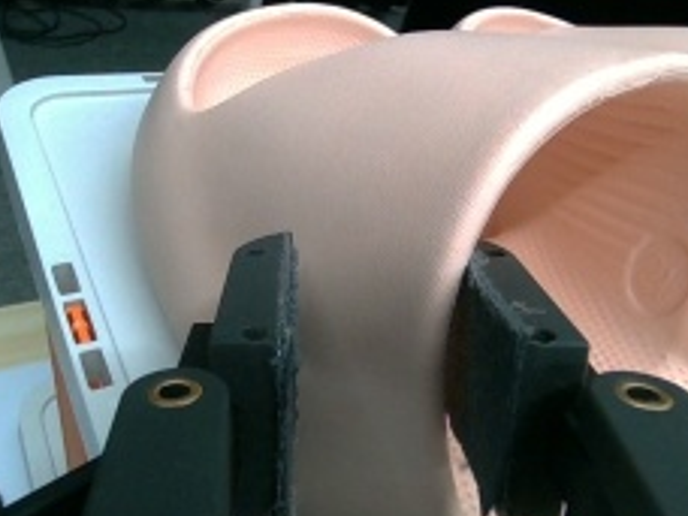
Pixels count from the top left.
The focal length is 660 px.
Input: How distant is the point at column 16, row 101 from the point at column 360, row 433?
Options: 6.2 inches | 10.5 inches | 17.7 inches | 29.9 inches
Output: 6.2 inches
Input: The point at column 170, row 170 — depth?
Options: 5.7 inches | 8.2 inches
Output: 5.7 inches
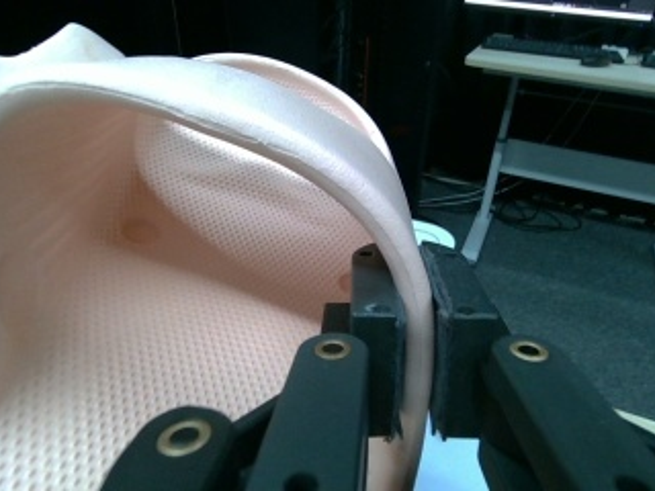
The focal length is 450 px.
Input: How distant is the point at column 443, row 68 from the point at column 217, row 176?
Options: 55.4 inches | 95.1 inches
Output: 55.4 inches
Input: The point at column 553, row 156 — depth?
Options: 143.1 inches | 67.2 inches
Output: 67.2 inches
